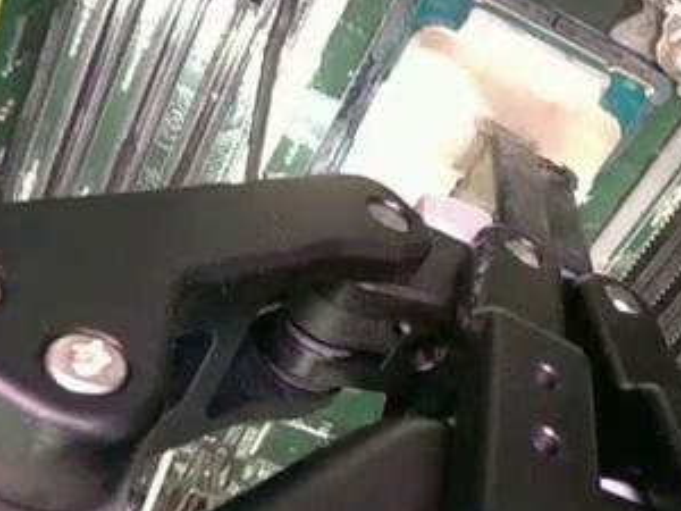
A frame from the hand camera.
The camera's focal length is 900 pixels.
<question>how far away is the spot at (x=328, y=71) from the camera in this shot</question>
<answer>It's about 0.164 m away.</answer>
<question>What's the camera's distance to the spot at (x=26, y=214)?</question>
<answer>0.082 m or so.</answer>
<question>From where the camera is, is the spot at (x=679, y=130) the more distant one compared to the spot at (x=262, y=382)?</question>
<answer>yep</answer>
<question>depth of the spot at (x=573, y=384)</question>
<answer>0.091 m.</answer>
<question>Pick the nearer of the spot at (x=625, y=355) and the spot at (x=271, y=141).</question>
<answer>Pretty sure it's the spot at (x=625, y=355).</answer>
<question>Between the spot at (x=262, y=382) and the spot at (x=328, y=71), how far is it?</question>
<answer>Best guess: 0.075 m.</answer>
